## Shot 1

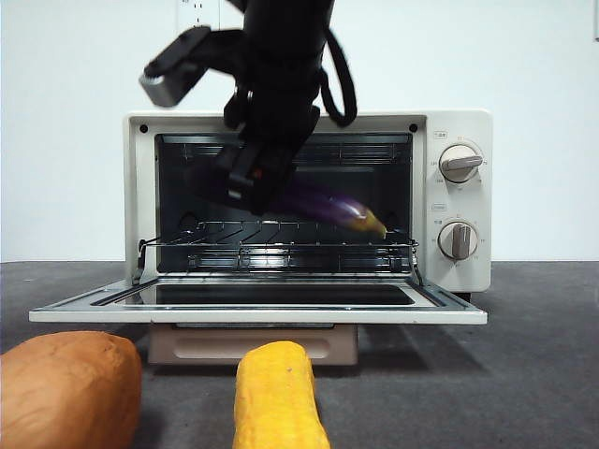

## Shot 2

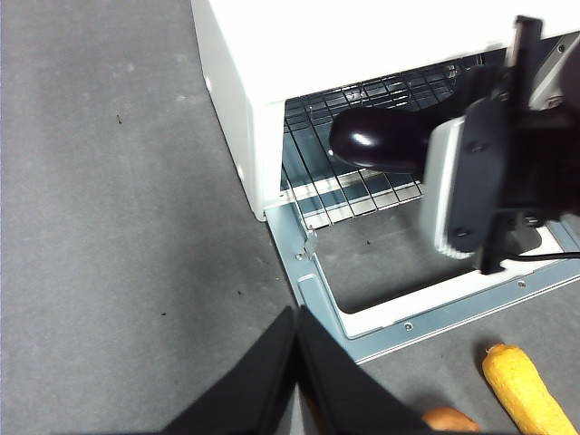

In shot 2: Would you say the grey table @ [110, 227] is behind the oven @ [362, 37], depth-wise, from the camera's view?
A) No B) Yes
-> B
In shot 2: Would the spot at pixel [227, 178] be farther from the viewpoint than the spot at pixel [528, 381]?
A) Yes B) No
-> A
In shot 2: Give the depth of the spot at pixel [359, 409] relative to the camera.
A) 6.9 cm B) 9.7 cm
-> A
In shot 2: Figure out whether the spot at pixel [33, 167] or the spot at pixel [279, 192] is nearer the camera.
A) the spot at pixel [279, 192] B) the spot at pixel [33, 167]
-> A
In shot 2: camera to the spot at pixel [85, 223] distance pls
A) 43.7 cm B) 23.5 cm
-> A
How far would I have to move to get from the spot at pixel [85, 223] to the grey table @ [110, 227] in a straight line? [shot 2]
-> 2.6 cm
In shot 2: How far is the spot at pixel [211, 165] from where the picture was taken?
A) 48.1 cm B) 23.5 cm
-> A
